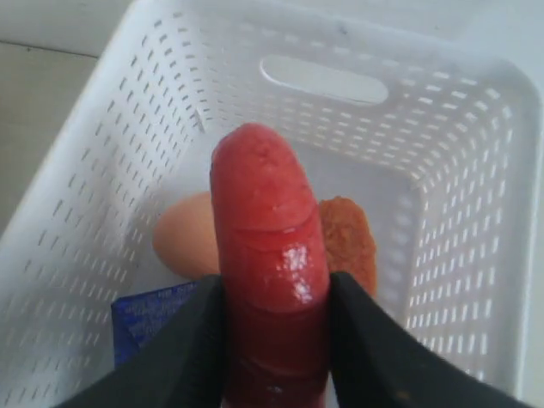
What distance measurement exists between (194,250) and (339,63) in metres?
0.093

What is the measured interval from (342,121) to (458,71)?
5.8cm

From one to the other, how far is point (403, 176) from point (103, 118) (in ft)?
0.474

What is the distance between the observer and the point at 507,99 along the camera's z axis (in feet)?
0.471

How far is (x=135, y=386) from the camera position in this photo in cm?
6.8

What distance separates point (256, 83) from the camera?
0.618 ft

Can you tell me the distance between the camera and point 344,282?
0.103 m

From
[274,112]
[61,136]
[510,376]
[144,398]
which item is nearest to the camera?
[144,398]

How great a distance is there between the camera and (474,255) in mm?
145

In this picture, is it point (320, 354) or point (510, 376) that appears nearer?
point (320, 354)

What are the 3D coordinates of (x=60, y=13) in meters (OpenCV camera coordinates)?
(-0.110, -0.099, 0.218)

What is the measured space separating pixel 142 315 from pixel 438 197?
135 mm

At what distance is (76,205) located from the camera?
14.6 cm

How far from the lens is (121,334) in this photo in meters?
0.153

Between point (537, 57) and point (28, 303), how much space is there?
218 millimetres

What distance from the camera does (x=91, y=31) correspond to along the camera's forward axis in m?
0.226

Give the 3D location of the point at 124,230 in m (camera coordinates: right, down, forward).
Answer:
(-0.064, 0.012, 0.185)

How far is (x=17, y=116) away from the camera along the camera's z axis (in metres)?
0.235

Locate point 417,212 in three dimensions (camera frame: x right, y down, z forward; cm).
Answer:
(7.2, 0.4, 21.1)

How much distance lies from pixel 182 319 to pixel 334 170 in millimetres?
148

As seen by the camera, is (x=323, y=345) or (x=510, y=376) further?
(x=510, y=376)

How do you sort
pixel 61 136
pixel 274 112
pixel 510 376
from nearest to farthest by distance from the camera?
1. pixel 510 376
2. pixel 61 136
3. pixel 274 112

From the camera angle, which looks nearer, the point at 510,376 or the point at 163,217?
the point at 510,376
